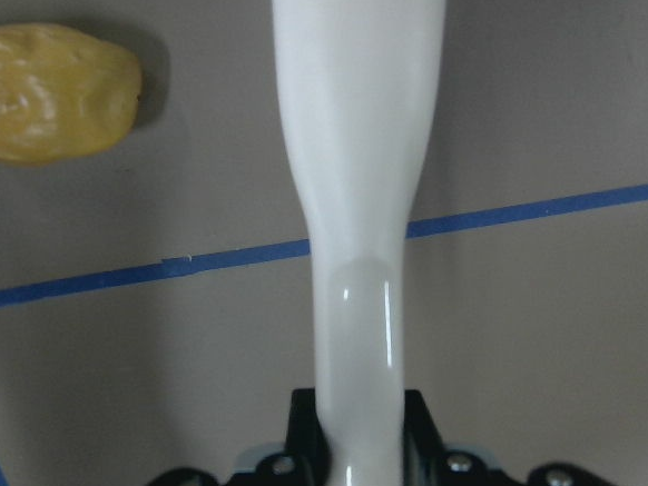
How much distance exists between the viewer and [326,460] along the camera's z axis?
13.1 centimetres

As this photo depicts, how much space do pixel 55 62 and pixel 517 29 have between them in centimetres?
21.6

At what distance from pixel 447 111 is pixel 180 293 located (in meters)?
0.180

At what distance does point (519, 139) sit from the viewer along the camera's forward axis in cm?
28.3

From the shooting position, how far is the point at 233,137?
10.50 inches

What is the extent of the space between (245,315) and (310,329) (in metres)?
0.040

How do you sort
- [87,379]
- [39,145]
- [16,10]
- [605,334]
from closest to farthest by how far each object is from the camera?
[39,145], [16,10], [87,379], [605,334]

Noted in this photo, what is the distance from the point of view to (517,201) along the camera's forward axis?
297mm

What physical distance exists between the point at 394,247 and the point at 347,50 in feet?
0.151

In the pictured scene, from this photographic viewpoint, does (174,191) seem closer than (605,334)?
Yes

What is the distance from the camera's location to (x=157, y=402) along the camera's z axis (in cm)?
32.3

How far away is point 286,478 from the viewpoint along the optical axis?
0.109m

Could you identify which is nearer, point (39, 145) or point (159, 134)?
point (39, 145)

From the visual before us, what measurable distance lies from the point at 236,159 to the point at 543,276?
7.78 inches

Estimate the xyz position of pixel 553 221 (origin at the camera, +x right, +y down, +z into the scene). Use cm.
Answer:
(13.5, -1.3, 30.3)

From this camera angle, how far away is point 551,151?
28.7 centimetres

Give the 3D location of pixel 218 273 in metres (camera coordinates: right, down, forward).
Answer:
(-0.060, 0.017, 0.295)

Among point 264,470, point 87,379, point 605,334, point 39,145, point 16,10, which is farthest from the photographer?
point 605,334

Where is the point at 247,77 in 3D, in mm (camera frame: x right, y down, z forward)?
(-38, -83, 256)

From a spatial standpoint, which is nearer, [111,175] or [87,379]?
[111,175]

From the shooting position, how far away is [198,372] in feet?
1.045

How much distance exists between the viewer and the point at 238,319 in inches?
12.12

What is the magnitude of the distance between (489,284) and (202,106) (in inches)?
7.71
